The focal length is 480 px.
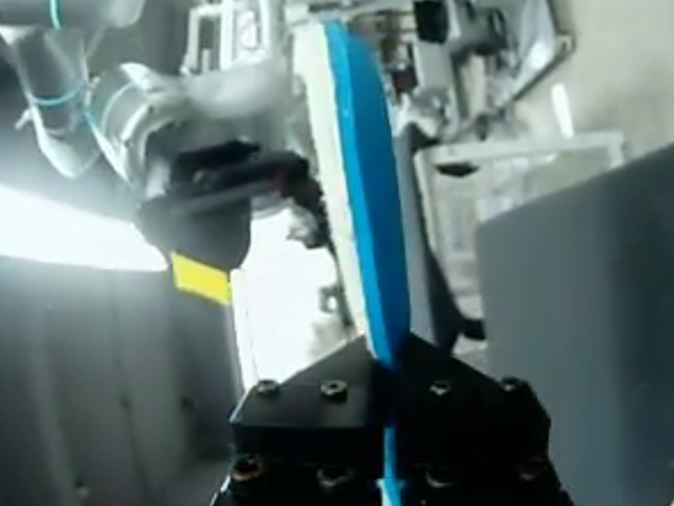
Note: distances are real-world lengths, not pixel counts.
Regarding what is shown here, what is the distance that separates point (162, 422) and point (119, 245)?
2592mm

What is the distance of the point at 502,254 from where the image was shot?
624 mm

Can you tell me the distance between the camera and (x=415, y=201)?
1366 millimetres

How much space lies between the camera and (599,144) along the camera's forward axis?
1.361 metres

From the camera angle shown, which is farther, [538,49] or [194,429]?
[194,429]

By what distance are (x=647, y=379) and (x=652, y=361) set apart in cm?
1.7

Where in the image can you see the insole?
[356,181]

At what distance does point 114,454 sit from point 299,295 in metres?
2.629

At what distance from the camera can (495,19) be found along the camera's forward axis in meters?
2.014

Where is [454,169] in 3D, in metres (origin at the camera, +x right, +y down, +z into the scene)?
(0.350, -0.245, 1.390)

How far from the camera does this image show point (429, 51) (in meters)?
3.032

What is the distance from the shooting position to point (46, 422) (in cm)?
271.1

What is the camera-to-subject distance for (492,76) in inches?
89.78

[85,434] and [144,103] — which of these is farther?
[85,434]

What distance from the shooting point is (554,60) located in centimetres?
161.9

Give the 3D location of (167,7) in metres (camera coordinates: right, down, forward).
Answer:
(-1.945, -2.588, 4.564)

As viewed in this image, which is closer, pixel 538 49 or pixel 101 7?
pixel 101 7

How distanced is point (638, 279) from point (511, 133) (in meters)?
2.212
